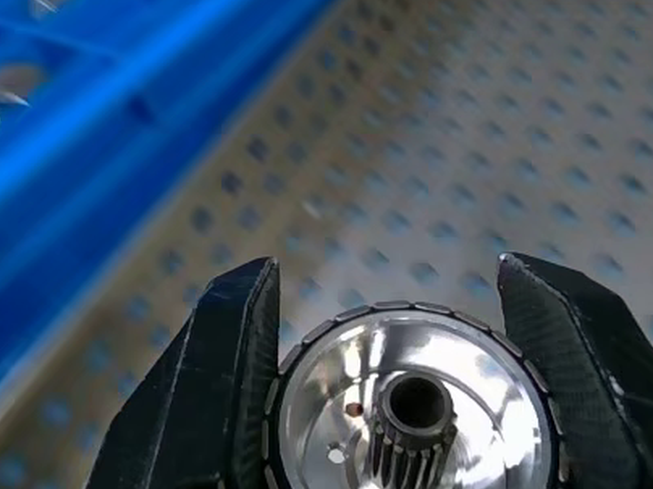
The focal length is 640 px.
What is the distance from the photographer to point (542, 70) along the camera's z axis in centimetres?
22.5

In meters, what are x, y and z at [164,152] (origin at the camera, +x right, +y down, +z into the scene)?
(-0.049, -0.028, 0.189)

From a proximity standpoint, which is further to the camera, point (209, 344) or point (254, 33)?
point (254, 33)

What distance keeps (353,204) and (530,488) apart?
0.459ft

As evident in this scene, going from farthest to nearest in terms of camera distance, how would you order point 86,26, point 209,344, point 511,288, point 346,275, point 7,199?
point 86,26, point 346,275, point 7,199, point 511,288, point 209,344

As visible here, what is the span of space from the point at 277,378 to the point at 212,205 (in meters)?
0.117

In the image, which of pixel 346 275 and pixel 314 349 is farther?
pixel 346 275

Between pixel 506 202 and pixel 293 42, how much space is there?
9.1 centimetres

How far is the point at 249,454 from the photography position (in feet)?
0.223

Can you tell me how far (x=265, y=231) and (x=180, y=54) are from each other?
0.061 metres

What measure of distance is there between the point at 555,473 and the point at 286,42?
0.177 m

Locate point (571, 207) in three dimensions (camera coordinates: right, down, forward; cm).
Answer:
(7.0, -1.1, 18.4)

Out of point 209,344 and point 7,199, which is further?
point 7,199

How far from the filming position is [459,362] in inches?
3.29

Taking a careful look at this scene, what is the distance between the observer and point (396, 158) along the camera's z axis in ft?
0.704

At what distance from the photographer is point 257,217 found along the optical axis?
210 mm

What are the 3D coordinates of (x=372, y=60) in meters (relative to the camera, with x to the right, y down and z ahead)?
(0.018, -0.073, 0.250)

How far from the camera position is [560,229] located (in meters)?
0.180

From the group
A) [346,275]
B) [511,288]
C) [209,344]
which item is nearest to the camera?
[209,344]

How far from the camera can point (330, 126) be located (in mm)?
234

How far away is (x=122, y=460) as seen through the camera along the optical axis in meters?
0.061

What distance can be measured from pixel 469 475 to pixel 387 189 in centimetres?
13.7

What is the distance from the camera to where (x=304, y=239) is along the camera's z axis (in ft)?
0.659
